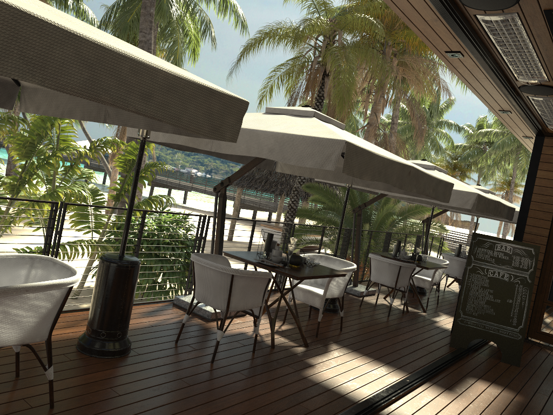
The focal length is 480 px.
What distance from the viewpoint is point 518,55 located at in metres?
4.12

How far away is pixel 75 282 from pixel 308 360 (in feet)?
7.82

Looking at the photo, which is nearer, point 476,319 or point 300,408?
point 300,408

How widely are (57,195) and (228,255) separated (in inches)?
185

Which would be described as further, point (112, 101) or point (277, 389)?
point (277, 389)

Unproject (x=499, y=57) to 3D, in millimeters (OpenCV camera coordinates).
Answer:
(1957, -1238, 4196)

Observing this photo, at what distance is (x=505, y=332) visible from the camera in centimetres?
559

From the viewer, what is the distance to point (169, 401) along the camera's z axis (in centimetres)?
308

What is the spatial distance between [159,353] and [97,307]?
0.63 m

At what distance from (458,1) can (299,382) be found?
9.99 ft

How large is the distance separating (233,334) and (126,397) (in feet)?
5.52

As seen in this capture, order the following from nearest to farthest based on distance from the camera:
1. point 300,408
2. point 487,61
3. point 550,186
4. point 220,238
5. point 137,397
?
point 137,397, point 300,408, point 487,61, point 220,238, point 550,186

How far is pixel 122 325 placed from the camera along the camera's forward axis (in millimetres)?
3618

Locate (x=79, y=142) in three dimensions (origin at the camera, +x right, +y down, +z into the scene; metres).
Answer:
(-23.17, -6.52, 56.36)

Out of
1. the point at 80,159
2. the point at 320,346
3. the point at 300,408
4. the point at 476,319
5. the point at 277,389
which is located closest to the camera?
the point at 300,408

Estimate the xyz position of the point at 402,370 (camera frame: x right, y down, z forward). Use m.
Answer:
(1.20, 1.64, 4.54)

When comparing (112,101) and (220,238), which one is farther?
(220,238)

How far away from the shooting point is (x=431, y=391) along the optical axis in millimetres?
4161

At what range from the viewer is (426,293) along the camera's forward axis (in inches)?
354

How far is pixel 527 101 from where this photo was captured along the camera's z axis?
5.44m

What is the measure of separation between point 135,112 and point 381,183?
13.4 ft

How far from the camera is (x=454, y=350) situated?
549 cm

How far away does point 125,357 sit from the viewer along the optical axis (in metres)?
3.61
